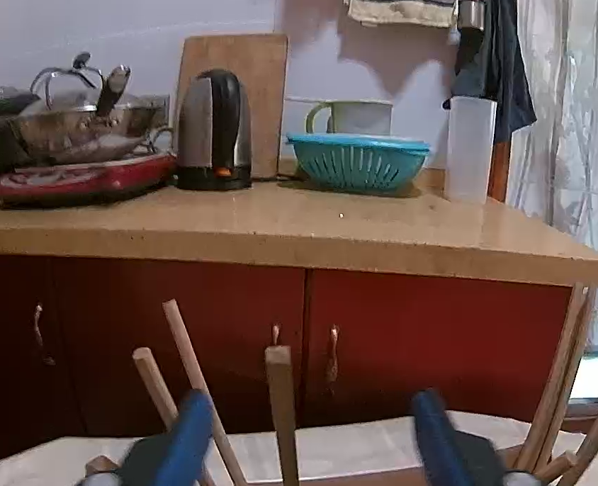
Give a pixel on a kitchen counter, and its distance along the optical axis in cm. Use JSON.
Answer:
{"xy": [244, 238], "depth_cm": 50.1}

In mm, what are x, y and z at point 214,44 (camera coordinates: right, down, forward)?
(-205, -485, 969)

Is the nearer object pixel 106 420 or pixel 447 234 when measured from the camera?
pixel 447 234

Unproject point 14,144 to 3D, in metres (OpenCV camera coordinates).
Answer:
(-0.602, -0.226, 0.770)

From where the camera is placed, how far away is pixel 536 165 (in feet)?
4.073

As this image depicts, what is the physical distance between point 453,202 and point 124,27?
36.08 inches

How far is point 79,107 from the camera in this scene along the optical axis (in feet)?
2.106

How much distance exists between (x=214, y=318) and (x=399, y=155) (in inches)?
17.40

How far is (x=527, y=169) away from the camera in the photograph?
124.6 cm

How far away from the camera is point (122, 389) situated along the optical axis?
1.920 ft

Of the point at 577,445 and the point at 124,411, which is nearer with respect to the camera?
the point at 577,445

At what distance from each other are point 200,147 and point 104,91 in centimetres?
25.2

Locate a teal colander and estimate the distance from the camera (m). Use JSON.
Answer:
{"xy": [358, 160], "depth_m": 0.777}

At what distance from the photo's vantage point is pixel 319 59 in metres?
0.986

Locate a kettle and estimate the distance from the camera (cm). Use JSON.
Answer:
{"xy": [216, 132], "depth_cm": 76.2}

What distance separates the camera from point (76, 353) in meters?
0.576

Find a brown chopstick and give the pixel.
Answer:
[283,443]

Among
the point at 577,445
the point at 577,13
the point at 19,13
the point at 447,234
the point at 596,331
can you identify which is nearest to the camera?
the point at 577,445

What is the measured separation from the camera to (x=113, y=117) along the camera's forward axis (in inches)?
27.12

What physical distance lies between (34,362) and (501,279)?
27.29 inches

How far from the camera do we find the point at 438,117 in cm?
100.1
